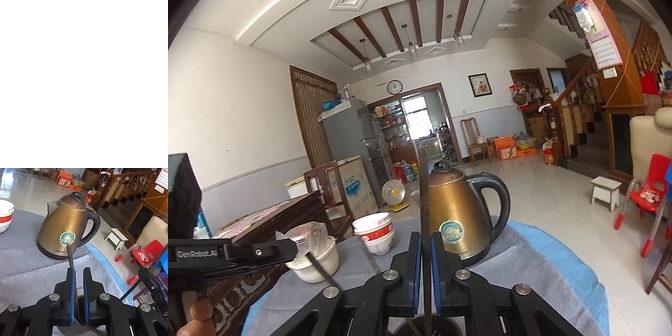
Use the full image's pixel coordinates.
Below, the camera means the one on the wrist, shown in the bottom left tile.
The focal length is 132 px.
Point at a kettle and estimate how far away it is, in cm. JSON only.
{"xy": [69, 227], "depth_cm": 41.3}
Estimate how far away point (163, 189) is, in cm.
165.5
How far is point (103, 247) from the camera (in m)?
1.924
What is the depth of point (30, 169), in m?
3.864
